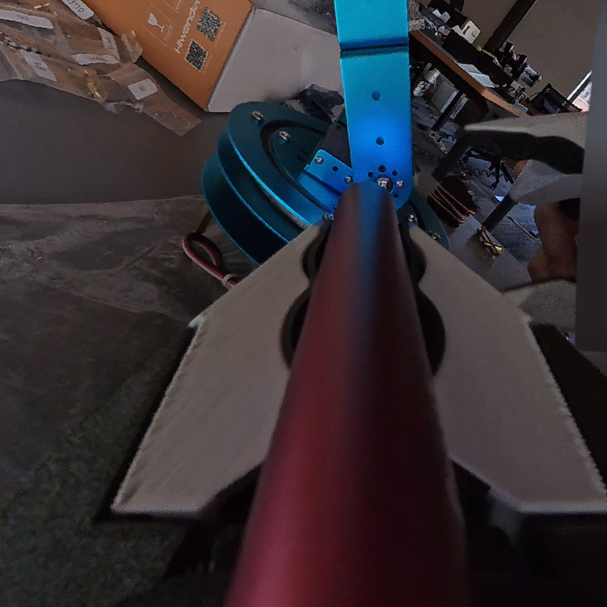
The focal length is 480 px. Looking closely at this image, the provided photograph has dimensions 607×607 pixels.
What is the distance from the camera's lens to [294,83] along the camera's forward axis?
436 mm

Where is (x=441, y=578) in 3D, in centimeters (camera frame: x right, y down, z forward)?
(1.4, 2.6, 4.6)

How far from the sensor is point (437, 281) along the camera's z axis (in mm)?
104

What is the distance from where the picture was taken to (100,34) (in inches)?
14.30

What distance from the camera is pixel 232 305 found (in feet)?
0.339

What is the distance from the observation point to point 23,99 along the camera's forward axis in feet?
0.888

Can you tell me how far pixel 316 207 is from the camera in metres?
0.187

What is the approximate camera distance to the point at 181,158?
0.312 meters

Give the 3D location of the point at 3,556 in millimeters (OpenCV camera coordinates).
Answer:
(-35, 30, 66)

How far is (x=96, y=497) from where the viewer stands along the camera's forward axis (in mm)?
71

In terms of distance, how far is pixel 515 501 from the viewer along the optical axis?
0.203 feet

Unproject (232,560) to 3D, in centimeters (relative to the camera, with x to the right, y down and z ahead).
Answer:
(-0.7, 3.0, 6.0)
